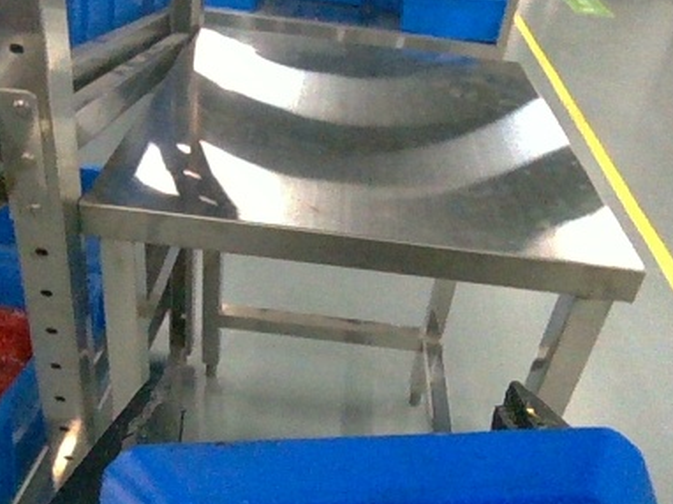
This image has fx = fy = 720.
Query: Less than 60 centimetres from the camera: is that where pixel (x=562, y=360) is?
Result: no
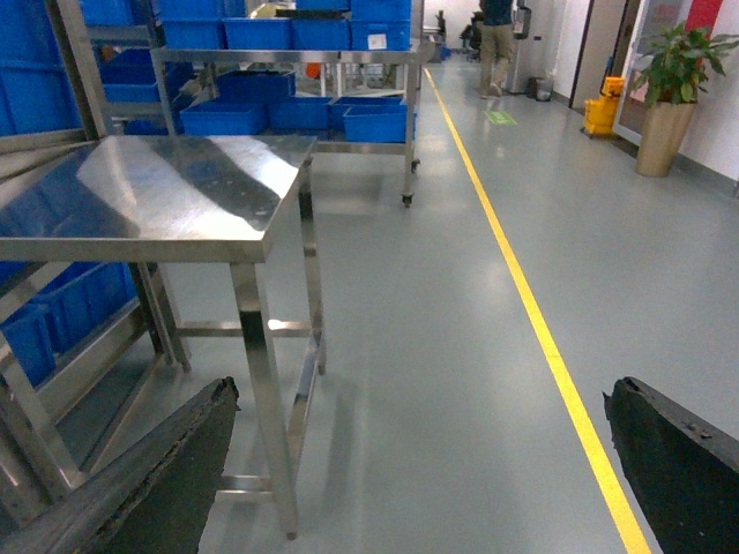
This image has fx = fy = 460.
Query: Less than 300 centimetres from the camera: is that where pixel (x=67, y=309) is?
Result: yes
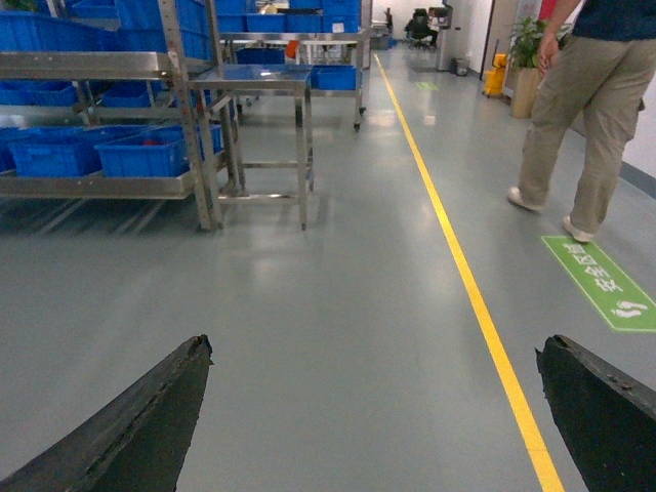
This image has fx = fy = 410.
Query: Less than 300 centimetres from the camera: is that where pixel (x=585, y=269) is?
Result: yes
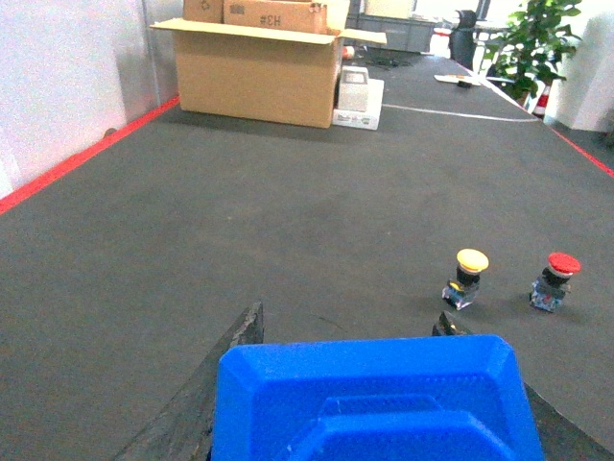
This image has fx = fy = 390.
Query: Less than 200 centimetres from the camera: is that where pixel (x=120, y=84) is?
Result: yes
